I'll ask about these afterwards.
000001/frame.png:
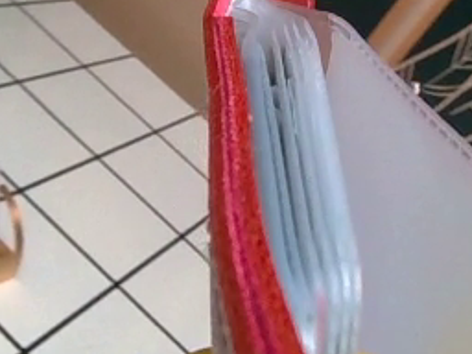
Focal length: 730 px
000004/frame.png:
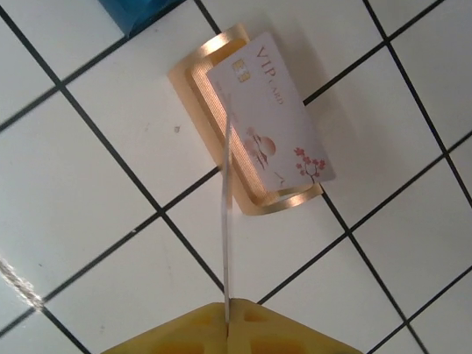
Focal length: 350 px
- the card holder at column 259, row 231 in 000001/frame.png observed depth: 6.6 cm
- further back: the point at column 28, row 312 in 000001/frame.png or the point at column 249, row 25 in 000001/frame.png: The point at column 28, row 312 in 000001/frame.png
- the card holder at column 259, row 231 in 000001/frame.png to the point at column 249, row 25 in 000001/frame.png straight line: 3.0 cm
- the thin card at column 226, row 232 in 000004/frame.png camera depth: 24.2 cm
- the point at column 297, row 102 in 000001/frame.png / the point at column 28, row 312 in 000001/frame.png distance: 42.3 cm
